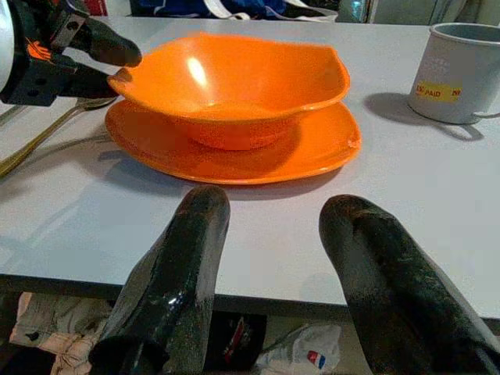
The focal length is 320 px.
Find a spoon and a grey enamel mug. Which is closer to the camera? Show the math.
Spoon: pixel (83, 105), depth ≈ 32.6 cm
Grey enamel mug: pixel (455, 87), depth ≈ 29.2 cm
Compare the depths: 29.2 < 32.6
Closer: grey enamel mug
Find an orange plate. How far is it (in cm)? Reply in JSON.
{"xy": [323, 142], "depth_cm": 26.2}
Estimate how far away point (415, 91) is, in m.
0.33
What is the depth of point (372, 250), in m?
0.07
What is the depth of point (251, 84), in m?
0.31
